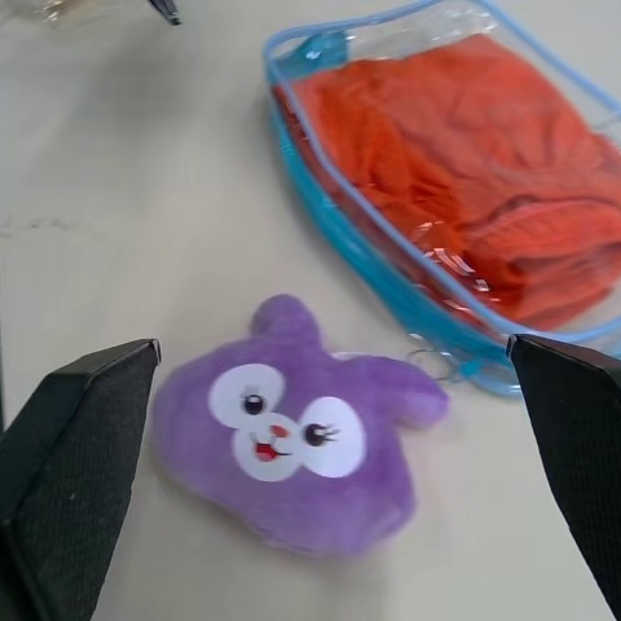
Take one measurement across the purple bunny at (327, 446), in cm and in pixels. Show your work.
Physical size: about 9.1 cm
Opposite edges: (186, 365), (413, 495)
Apparent size = sqrt((413 - 186)^2 + (495 - 365)^2) = 262 px
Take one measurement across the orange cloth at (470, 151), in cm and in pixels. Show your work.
Physical size: about 17.1 cm
Opposite edges: (374, 60), (611, 286)
Apparent size = sqrt((611 - 374)^2 + (286 - 60)^2) = 327 px
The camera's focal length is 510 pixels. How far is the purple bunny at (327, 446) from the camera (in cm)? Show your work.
Distance from the camera = focal length * physical size / apparent size = 510 * 9.1 / 262 = 17.7 cm
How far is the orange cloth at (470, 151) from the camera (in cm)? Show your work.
Distance from the camera = focal length * physical size / apparent size = 510 * 17.1 / 327 = 26.7 cm
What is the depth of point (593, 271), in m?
0.23
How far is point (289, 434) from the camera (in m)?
0.17
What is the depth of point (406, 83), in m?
0.27
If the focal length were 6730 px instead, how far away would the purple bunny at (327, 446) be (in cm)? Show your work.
Distance from the camera = focal length * physical size / apparent size = 6730 * 9.1 / 262 = 233.8 cm
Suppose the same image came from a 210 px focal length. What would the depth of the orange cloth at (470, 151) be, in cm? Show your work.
Distance from the camera = focal length * physical size / apparent size = 210 * 17.1 / 327 = 11.0 cm
